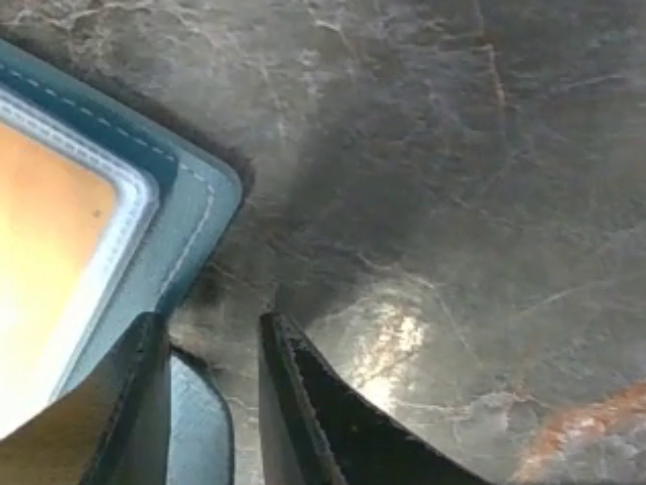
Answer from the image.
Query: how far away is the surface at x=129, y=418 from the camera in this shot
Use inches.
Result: 3.7 inches
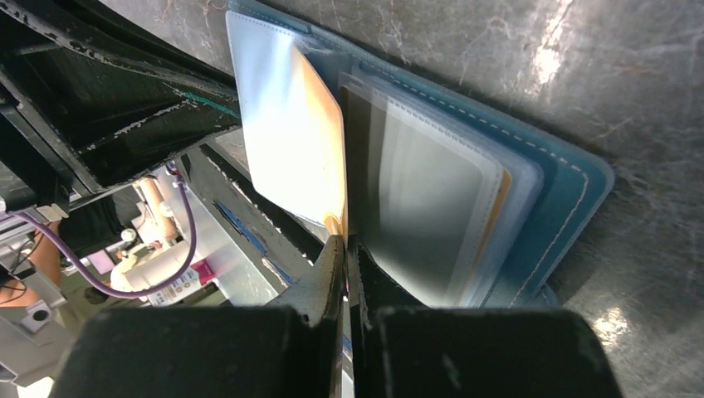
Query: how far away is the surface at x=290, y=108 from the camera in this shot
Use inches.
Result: 5.8 inches
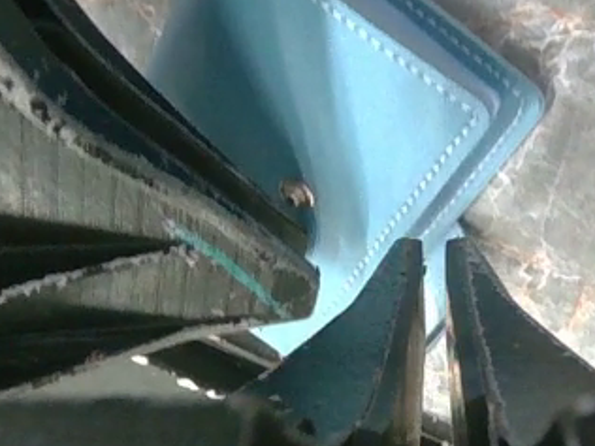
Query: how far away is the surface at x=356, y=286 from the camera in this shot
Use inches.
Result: 7.6 inches
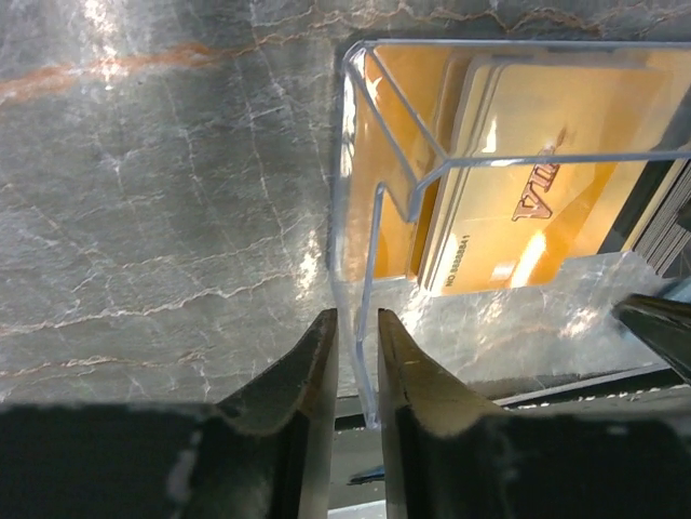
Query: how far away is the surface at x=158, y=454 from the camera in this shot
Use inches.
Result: 1.3 inches
